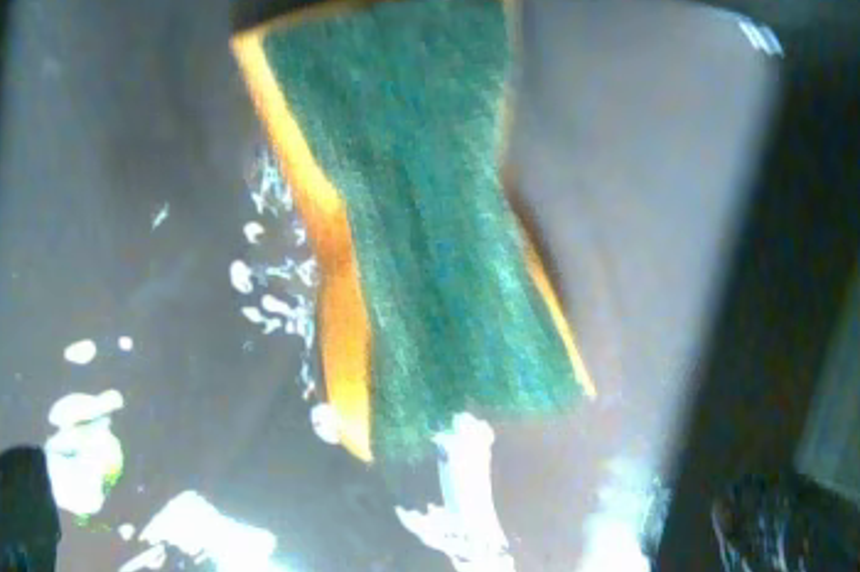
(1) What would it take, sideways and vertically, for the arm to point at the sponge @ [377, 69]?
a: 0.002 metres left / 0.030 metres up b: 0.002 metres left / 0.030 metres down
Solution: a
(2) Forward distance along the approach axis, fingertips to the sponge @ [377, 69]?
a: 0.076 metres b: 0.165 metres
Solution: a
